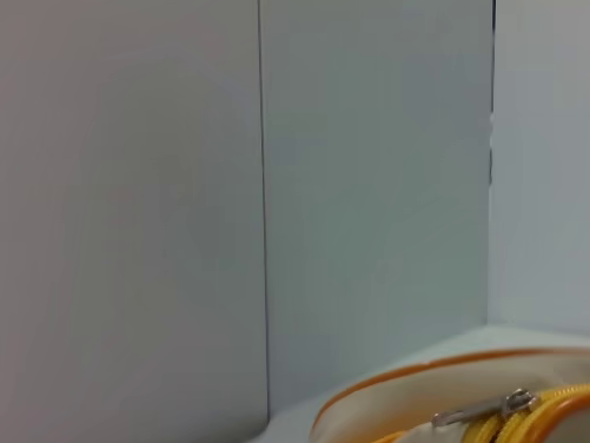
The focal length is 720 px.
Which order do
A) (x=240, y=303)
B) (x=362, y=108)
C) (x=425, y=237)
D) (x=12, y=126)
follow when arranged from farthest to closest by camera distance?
(x=425, y=237), (x=362, y=108), (x=240, y=303), (x=12, y=126)

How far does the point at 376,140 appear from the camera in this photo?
28.60 inches

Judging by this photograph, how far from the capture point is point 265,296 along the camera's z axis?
61.6 cm

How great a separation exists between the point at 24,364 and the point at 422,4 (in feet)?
1.787

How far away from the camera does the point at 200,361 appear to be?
56.0 centimetres

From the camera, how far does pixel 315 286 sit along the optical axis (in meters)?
0.666

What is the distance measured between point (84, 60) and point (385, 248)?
0.375 m

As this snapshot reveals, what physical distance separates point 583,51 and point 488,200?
8.04 inches

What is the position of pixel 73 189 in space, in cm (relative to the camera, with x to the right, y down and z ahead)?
(-14.5, -2.1, 48.0)

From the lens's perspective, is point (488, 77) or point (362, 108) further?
point (488, 77)

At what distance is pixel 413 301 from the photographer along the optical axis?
0.789 meters

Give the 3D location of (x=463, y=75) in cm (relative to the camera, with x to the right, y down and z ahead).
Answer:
(19.6, -17.0, 83.9)

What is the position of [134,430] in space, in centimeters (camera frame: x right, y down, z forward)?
(-11.4, 15.0, 51.6)

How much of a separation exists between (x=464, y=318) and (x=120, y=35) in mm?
550

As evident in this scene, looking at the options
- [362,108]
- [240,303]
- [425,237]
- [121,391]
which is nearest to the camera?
[121,391]

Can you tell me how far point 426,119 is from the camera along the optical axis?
790 millimetres

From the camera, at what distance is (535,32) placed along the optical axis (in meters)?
0.840

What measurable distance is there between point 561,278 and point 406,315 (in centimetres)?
20.9

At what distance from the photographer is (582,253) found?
0.828 meters

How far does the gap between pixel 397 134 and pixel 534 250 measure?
0.819 ft

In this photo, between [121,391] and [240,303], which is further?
[240,303]

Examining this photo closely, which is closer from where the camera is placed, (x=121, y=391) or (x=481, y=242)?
(x=121, y=391)

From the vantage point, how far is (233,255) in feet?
1.923
